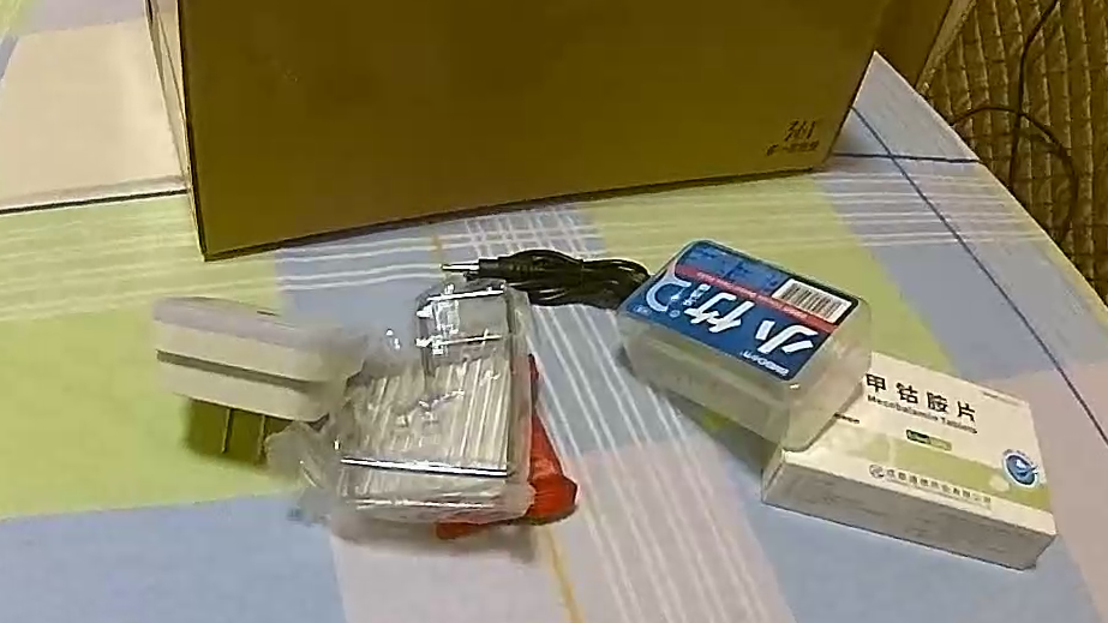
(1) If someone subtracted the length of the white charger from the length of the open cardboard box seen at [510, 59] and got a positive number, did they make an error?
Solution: no
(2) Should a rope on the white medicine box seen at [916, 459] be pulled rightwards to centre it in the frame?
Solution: no
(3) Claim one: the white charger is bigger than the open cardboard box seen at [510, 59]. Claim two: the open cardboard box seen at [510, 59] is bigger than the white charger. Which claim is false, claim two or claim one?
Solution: claim one
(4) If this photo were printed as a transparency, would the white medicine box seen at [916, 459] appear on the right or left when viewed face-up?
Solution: right
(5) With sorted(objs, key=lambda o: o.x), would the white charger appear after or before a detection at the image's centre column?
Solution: before
